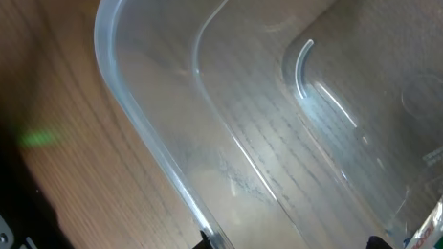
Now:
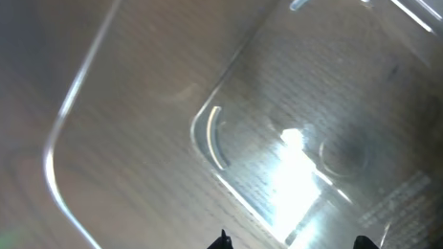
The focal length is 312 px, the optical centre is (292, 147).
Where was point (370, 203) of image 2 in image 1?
[438, 143]
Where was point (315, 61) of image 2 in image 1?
[414, 9]
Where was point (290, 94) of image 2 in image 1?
[384, 36]
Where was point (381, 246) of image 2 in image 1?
[439, 184]
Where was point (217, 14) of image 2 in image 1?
out of view
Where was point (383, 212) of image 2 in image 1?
out of view
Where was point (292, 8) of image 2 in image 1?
out of view
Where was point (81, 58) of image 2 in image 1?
out of view
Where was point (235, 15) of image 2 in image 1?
out of view
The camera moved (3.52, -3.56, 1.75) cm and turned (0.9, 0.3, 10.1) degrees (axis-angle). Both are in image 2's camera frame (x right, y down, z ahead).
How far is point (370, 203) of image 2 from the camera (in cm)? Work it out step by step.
Same point in image 1: (438, 143)
Lens distortion: small
With the camera's turn undone = (438, 143) rotated by (-0.9, -0.3, -10.1) degrees = (433, 123)
Parallax in y = 123 - 203 = -80 px
Pixels from centre = 123 - 147 = -24 px
Depth = (focal length * move down - pixels from centre * move ahead) / parallax = (312 * (-3.56) - (-24) * 1.75) / (-80) = (-1110.72 - (-42)) / (-80) = -1068.72 / (-80) = 13.4 cm
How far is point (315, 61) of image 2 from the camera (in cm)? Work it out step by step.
Same point in image 1: (414, 9)
Lens distortion: small
With the camera's turn undone = (414, 9) rotated by (-0.9, -0.3, -10.1) degrees = (386, -4)
Parallax in x = 386 - 315 = 71 px
Pixels from centre = 386 - 292 = 94 px
Depth = (focal length * move right - pixels from centre * move ahead) / parallax = (312 * 3.52 - 94 * 1.75) / 71 = (1098.24 - 164.5) / 71 = 933.74 / 71 = 13.2 cm
